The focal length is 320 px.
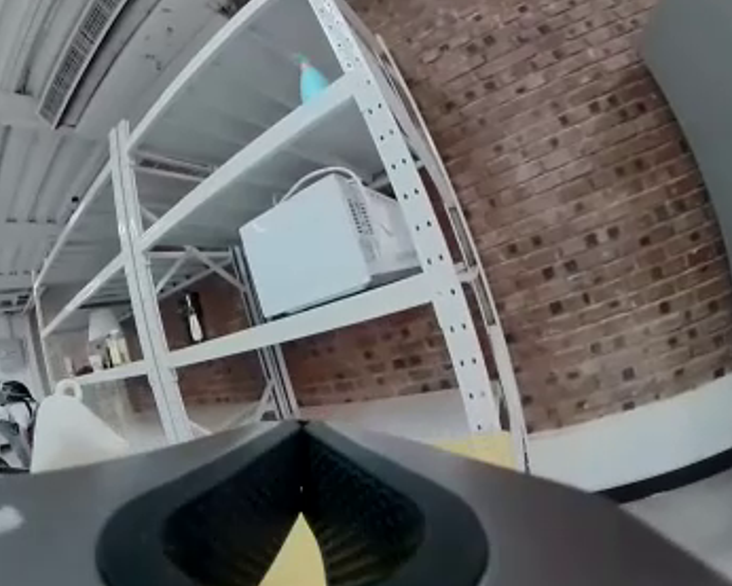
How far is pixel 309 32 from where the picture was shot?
789 millimetres

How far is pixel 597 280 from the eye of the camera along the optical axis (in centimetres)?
98.2

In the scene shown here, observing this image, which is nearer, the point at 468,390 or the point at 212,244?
the point at 468,390

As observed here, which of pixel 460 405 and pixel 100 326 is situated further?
pixel 100 326

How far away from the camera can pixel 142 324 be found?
936 millimetres

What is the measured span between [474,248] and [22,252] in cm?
514.0

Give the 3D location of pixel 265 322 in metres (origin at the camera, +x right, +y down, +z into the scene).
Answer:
(-0.467, 0.145, 1.446)

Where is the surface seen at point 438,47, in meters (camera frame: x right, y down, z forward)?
(0.324, -0.952, 1.063)

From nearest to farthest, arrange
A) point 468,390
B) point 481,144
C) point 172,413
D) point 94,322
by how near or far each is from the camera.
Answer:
point 468,390 < point 172,413 < point 481,144 < point 94,322

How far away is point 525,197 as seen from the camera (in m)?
1.042

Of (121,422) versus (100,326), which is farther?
(121,422)

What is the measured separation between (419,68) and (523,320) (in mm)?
1027

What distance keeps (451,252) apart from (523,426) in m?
0.639

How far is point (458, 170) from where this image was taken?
1.119 m

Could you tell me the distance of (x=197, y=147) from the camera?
1.136m

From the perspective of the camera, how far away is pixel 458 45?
40.76 inches

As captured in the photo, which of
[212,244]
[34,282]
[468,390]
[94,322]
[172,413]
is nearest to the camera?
[468,390]

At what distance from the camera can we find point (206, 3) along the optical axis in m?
1.005

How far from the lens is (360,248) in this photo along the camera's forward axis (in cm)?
61.9

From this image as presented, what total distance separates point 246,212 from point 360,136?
1.576 ft

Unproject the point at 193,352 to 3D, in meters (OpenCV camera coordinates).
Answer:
(-0.493, 0.182, 0.836)

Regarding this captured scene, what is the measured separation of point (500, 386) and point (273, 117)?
1322 mm

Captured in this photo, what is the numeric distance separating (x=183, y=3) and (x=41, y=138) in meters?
1.728
